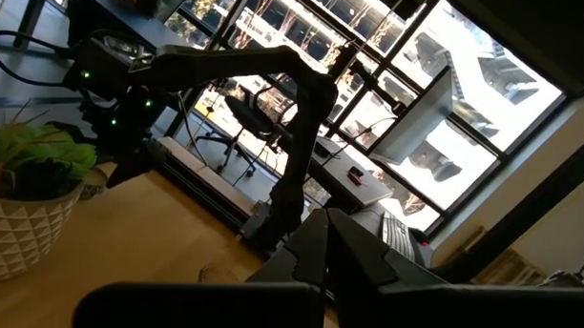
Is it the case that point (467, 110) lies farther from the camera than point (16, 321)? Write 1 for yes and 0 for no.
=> 1
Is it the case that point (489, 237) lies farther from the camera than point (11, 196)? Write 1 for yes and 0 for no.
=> 1
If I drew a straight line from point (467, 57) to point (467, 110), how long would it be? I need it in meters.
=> Roughly 0.49 m.
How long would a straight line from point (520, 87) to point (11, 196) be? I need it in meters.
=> Roughly 3.51 m.
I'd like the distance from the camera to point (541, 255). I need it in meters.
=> Roughly 2.79 m.
